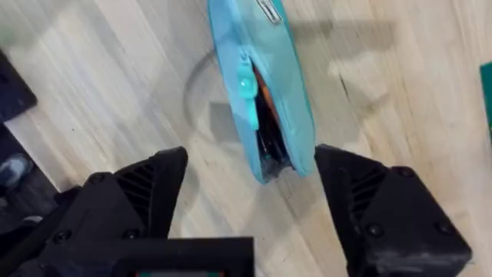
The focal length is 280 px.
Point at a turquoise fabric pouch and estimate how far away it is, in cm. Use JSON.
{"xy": [262, 74], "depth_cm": 25.1}
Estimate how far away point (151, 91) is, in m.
0.370
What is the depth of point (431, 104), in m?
0.347
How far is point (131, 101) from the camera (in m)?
0.377
